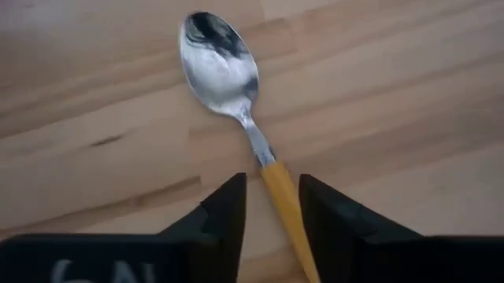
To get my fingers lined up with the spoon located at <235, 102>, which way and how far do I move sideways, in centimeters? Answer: Left by 2.1 cm.
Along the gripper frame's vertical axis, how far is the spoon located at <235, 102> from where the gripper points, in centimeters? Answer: Up by 2.7 cm.
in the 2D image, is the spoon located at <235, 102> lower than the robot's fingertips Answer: No.
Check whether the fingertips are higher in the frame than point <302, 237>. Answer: Yes.
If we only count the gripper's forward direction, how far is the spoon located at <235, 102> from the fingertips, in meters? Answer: 0.053 m.
